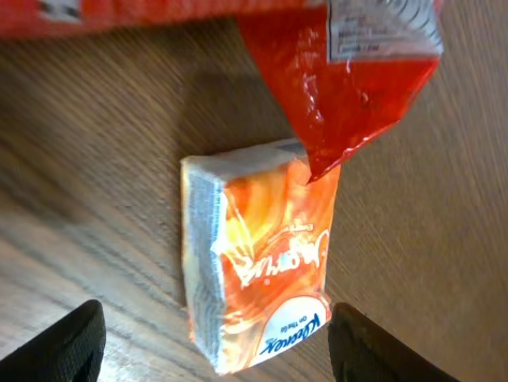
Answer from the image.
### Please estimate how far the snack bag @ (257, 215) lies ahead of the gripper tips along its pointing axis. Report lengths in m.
0.019 m

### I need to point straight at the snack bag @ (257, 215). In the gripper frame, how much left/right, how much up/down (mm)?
Right: 12 mm / up: 22 mm

